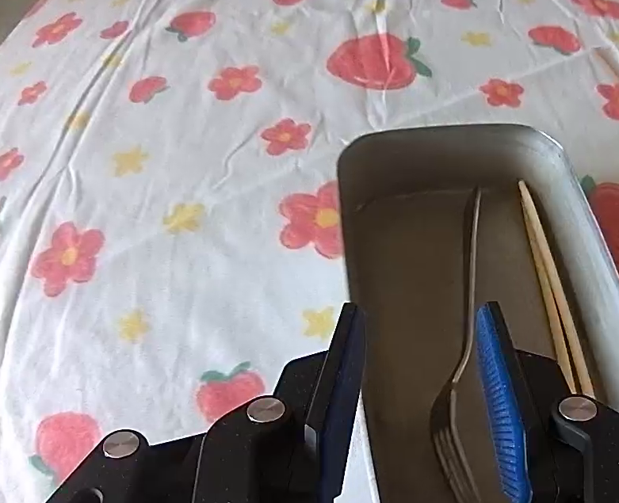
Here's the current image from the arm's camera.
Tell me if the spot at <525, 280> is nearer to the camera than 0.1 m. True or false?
false
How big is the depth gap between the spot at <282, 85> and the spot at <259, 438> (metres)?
0.283
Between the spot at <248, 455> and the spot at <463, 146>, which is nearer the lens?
spot at <248, 455>
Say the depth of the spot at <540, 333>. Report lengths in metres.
0.229
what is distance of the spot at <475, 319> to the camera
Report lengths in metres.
0.239
